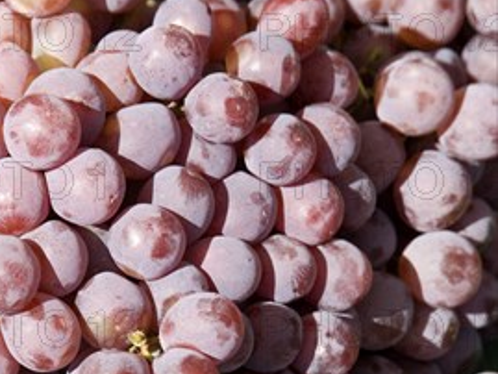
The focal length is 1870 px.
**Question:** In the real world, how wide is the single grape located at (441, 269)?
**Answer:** approx. 0.019 m

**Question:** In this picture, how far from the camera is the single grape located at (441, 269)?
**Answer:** approx. 0.473 m

